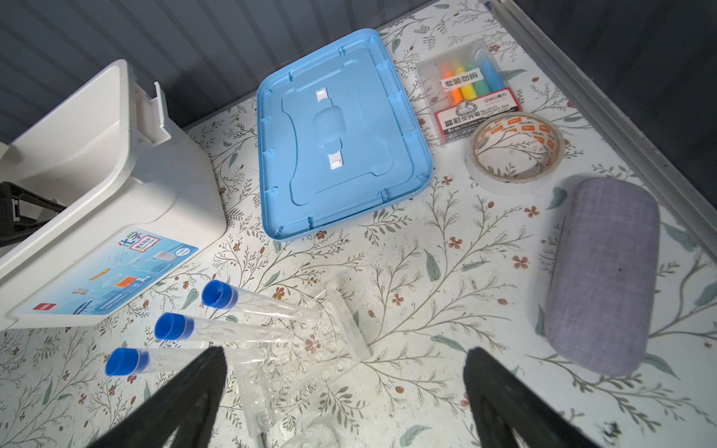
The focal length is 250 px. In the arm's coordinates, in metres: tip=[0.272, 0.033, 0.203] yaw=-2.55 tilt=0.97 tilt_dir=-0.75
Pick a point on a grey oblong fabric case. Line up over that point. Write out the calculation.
Grey oblong fabric case: at (605, 275)
Spot straight below the gripper: (401, 356)
Gap right in the image ≈ 0.169 m
Gap up in the image ≈ 0.053 m
Image right, in the arm's axes = (cos(yaw), sin(yaw)) = (cos(-2.55), sin(-2.55)) = (-0.830, -0.558)
Image up, in the arm's axes = (-sin(yaw), cos(yaw)) = (0.558, -0.830)
Move = gap right × image right + gap up × image up = 0.169 × (-0.830, -0.558) + 0.053 × (0.558, -0.830) = (-0.111, -0.138) m
Goal = tip + move = (0.272, 0.033) + (-0.111, -0.138) = (0.161, -0.105) m
Length of the move = √((-0.111)² + (-0.138)²) = 0.177 m
Lined up before the move (within 0.02 m)? 0.177 ≥ 0.02, so no
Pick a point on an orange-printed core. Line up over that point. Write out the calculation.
Orange-printed core: at (551, 142)
Spot straight below the gripper: (401, 356)
Gap right in the image ≈ 0.185 m
Gap up in the image ≈ 0.194 m
Image right, in the arm's axes = (cos(yaw), sin(yaw)) = (cos(-2.55), sin(-2.55)) = (-0.830, -0.558)
Image up, in the arm's axes = (-sin(yaw), cos(yaw)) = (0.558, -0.830)
Move = gap right × image right + gap up × image up = 0.185 × (-0.830, -0.558) + 0.194 × (0.558, -0.830) = (-0.045, -0.264) m
Goal = tip + move = (0.272, 0.033) + (-0.045, -0.264) = (0.227, -0.231) m
Length of the move = √((-0.045)² + (-0.264)²) = 0.268 m
Lined up before the move (within 0.02 m)? 0.268 ≥ 0.02, so no
